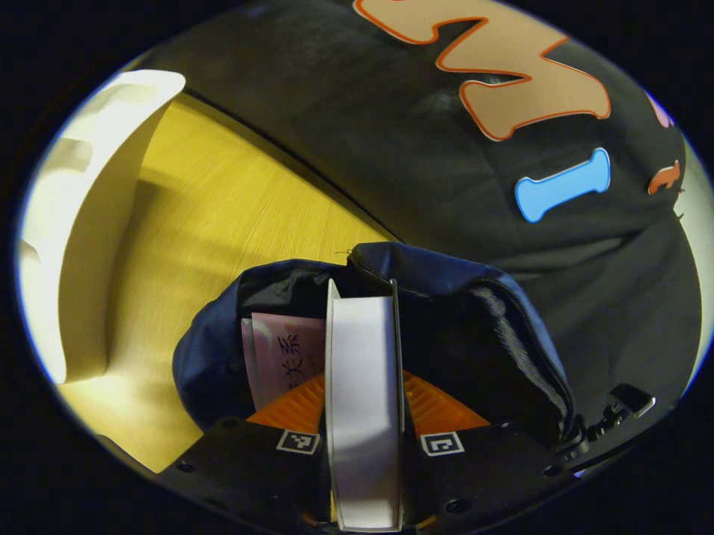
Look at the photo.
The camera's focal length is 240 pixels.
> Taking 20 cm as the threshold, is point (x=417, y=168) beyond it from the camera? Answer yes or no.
yes
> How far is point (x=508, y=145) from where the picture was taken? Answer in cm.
24.1 cm, roughly.
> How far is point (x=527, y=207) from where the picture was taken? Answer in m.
Close to 0.305 m.
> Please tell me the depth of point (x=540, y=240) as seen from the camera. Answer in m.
The camera is 0.343 m from point (x=540, y=240).
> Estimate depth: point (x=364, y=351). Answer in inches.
It's 4.7 in away.
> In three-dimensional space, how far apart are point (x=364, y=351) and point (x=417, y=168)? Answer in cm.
It's about 30.1 cm.
